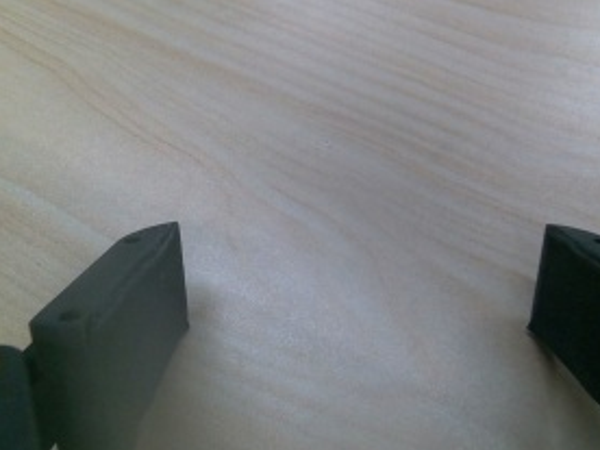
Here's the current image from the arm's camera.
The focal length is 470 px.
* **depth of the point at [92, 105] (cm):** 13.6
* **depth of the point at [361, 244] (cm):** 11.2
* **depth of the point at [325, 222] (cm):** 11.5
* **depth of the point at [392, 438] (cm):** 9.1
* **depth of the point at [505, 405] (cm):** 9.3
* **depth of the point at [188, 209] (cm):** 11.8
